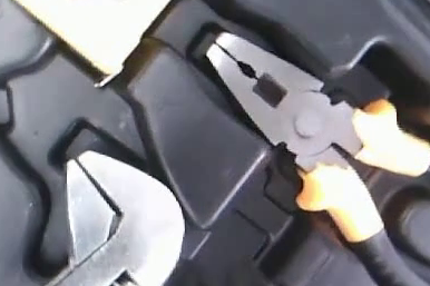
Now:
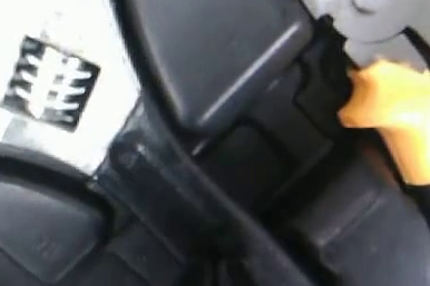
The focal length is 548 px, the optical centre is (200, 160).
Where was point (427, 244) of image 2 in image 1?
[366, 279]
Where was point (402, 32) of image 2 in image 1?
[330, 146]
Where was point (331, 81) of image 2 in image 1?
[286, 175]
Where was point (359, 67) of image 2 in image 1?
[306, 171]
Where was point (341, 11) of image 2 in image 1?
[290, 139]
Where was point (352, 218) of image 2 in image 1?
[316, 270]
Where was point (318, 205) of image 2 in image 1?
[292, 264]
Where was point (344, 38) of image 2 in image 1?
[295, 154]
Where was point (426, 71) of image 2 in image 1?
[348, 167]
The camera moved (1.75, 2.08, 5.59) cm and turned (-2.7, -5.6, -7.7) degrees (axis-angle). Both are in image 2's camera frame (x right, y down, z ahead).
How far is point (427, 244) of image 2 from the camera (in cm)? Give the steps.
In image 1: (366, 279)
Lens distortion: small
With the camera's turn undone = (366, 279) rotated by (2.7, 5.6, 7.7) degrees = (408, 281)
Parallax in y = 281 - 244 = 37 px
Pixels from centre = 281 - 160 = 121 px
Depth = (focal length * move down - pixels from centre * move ahead) / parallax = (548 * 2.08 - 121 * 5.59) / 37 = (1139.84 - 676.39) / 37 = 463.45 / 37 = 12.5 cm
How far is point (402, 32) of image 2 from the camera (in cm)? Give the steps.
In image 1: (330, 146)
Lens distortion: small
With the camera's turn undone = (330, 146) rotated by (2.7, 5.6, 7.7) degrees = (391, 141)
Parallax in y = 141 - 32 = 109 px
Pixels from centre = 141 - 160 = -19 px
Depth = (focal length * move down - pixels from centre * move ahead) / parallax = (548 * 2.08 - (-19) * 5.59) / 109 = (1139.84 - (-106.21)) / 109 = 1246.05 / 109 = 11.4 cm
